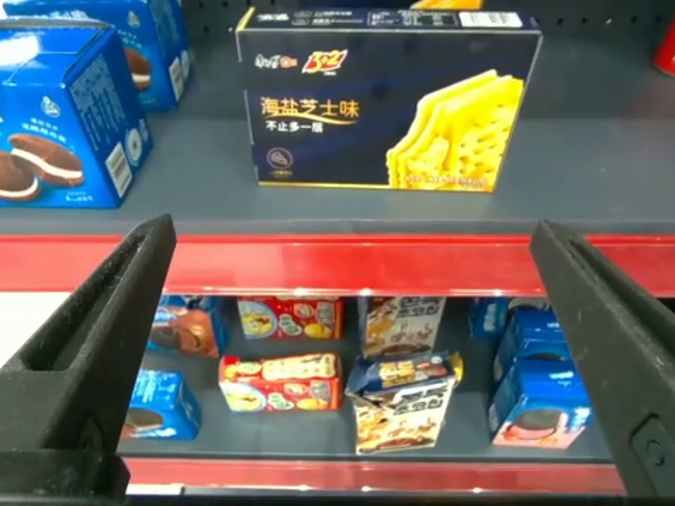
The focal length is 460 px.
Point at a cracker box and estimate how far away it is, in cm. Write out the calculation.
Position in the image: (387, 101)
Edges: (244, 92), (522, 102)
Size in pixels = sqrt((522 - 244)**2 + (102 - 92)**2) = 278 px
Real size ~ 15.5 cm
Distance from the camera = focal length * real size / size in pixels = 460 * 15.5 / 278 = 25.6 cm
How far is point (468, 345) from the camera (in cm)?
65.6
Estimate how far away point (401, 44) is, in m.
0.235
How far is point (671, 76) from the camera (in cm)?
40.7
